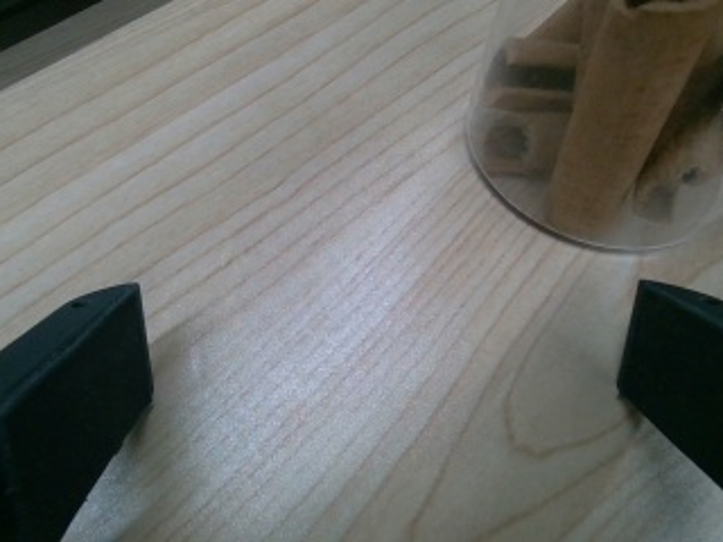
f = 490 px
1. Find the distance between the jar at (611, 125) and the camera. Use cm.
Roughly 9 centimetres.
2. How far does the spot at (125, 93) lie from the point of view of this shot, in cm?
Roughly 13 centimetres.
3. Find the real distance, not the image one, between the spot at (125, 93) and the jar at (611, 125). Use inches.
Roughly 5 inches.
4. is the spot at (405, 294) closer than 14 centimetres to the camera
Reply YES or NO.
YES.
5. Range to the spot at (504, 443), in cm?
Roughly 9 centimetres.
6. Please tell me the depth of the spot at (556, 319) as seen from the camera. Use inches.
Roughly 4 inches.
